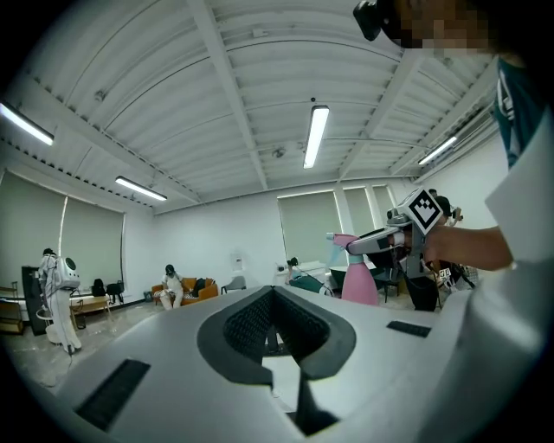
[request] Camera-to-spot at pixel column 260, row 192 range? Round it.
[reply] ~3.6m
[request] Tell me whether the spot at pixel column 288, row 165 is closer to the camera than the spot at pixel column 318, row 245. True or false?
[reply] true
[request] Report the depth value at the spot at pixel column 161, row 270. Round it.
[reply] ~3.4m
